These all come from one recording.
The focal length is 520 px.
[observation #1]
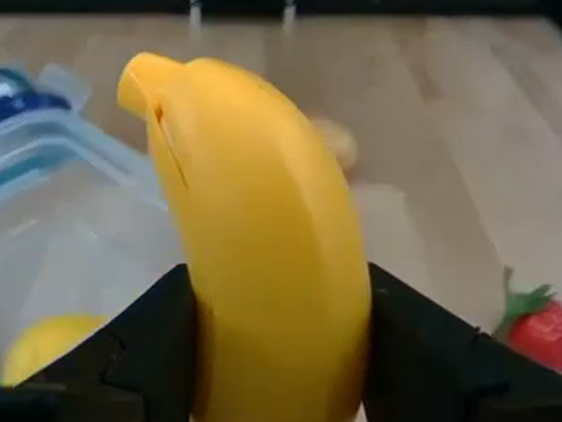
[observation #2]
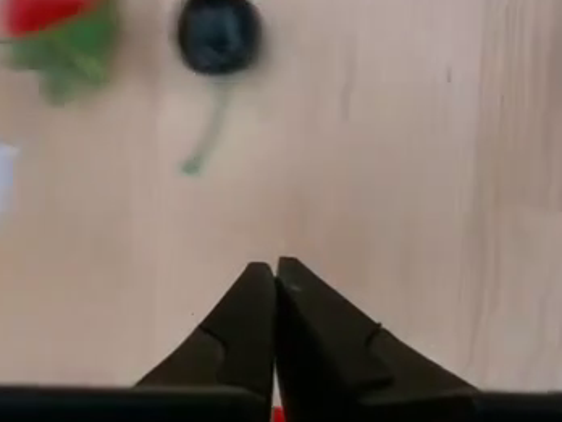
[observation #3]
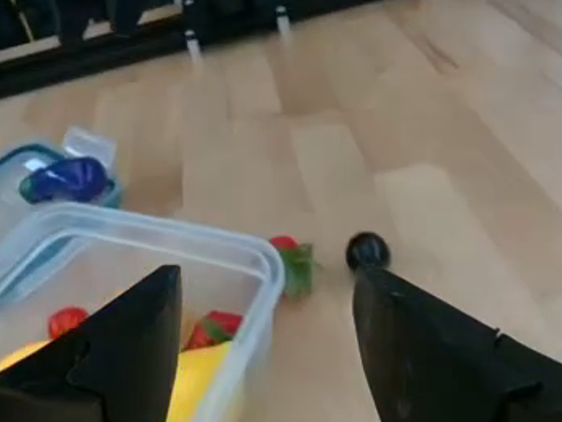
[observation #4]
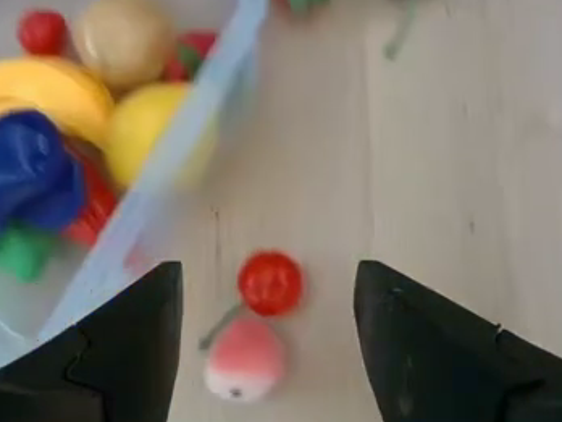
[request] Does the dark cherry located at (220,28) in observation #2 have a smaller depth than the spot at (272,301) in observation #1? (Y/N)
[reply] N
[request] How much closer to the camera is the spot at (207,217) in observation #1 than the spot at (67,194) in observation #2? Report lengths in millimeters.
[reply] 89 mm
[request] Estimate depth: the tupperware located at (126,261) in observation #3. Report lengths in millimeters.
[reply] 350 mm
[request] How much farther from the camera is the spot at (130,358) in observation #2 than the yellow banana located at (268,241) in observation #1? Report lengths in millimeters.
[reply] 93 mm
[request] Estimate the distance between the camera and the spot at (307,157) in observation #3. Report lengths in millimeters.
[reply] 412 mm
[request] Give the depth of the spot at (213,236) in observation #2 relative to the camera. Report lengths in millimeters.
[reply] 164 mm
